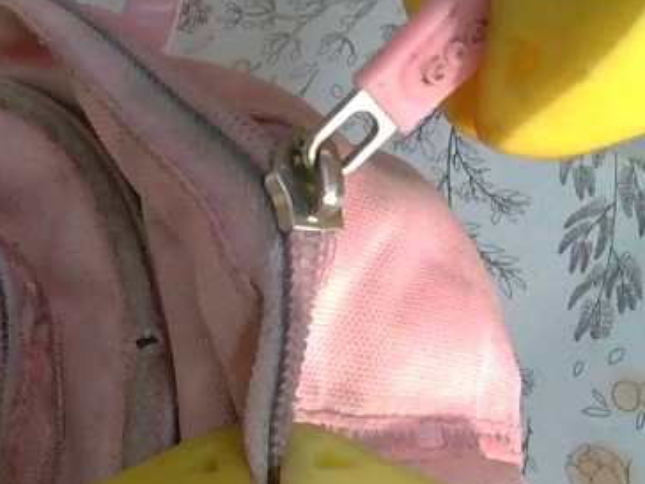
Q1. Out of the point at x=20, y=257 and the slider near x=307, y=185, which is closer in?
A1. The slider near x=307, y=185.

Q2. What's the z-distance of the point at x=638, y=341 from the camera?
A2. 22.2cm.

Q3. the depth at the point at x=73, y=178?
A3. 11.8cm.

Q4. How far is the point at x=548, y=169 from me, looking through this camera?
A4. 24.6cm.

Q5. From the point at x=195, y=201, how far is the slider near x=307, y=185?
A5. 1.6cm.

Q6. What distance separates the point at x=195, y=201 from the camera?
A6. 8.9cm.

